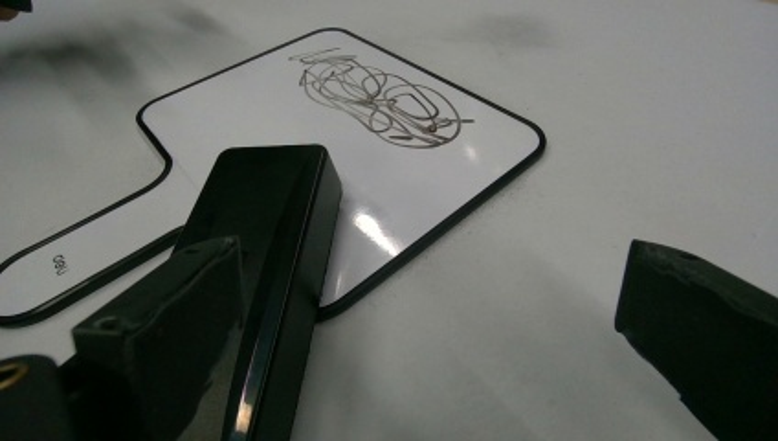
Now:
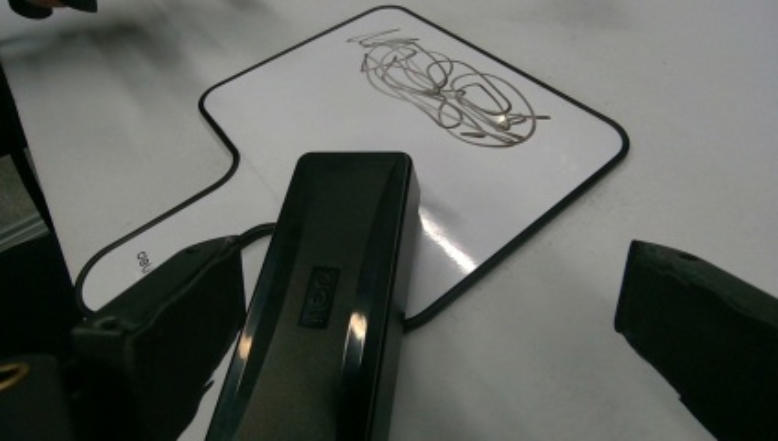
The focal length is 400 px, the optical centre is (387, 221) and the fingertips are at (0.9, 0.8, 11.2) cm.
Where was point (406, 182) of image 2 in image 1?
[320, 170]
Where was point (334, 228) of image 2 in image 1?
[246, 214]
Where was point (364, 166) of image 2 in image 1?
[280, 158]
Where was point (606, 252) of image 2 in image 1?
[523, 239]
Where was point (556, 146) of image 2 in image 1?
[478, 145]
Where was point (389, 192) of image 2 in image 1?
[302, 179]
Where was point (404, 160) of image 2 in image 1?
[320, 152]
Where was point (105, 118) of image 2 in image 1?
[42, 131]
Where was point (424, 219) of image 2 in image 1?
[348, 213]
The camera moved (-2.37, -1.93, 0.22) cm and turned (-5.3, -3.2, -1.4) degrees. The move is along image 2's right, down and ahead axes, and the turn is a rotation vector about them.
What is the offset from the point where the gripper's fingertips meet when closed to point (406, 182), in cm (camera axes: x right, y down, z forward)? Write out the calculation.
Same point in image 1: (320, 170)
Lens distortion: small
With the camera's turn undone = (320, 170) rotated by (5.3, 3.2, 1.4) degrees = (344, 131)
Disparity in x = 344 - 406 = -62 px
Pixels from centre = 344 - 387 = -43 px
Depth = (focal length · move right - pixels from centre · move ahead) / disparity = (400 · (-2.37) - (-43) · 0.22) / (-62) = (-948 - (-9.46)) / (-62) = -938.54 / (-62) = 15.1 cm
Right of the camera = (x - centre x) · depth / focal length = (406 - 387) · 15.1 / 400 = 0.7 cm
Down from the camera = (y - centre y) · depth / focal length = (182 - 221) · 15.1 / 400 = -1.5 cm
From the fingertips = (right, down, depth) - fingertips = (0.7, -1.5, 15.1) - (0.9, 0.8, 11.2) = (-0.2, -2.3, 3.9) cm
Between the fingers? no
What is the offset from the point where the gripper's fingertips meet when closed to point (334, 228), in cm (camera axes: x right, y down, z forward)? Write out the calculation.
Same point in image 1: (246, 214)
Lens distortion: small
With the camera's turn undone = (246, 214) rotated by (5.3, 3.2, 1.4) degrees = (271, 174)
Disparity in x = 271 - 334 = -63 px
Pixels from centre = 271 - 387 = -116 px
Depth = (focal length · move right - pixels from centre · move ahead) / disparity = (400 · (-2.37) - (-116) · 0.22) / (-63) = (-948 - (-25.52)) / (-63) = -922.48 / (-63) = 14.6 cm
Right of the camera = (x - centre x) · depth / focal length = (334 - 387) · 14.6 / 400 = -1.9 cm
Down from the camera = (y - centre y) · depth / focal length = (228 - 221) · 14.6 / 400 = 0.3 cm
From the fingertips = (right, down, depth) - fingertips = (-1.9, 0.3, 14.6) - (0.9, 0.8, 11.2) = (-2.8, -0.5, 3.4) cm
Between the fingers? no
